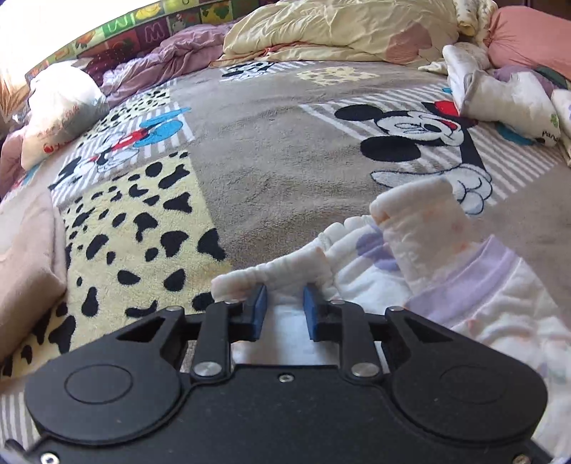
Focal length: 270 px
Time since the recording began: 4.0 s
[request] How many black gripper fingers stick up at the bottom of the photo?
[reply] There are two black gripper fingers.
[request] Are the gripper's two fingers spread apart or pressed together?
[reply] Spread apart
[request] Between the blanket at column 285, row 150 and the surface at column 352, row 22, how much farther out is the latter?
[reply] About 244 millimeters.
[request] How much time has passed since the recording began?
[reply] 4.0 s
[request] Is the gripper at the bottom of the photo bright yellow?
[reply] No, it's black.
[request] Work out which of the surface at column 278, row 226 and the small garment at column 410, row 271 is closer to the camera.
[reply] The small garment at column 410, row 271.
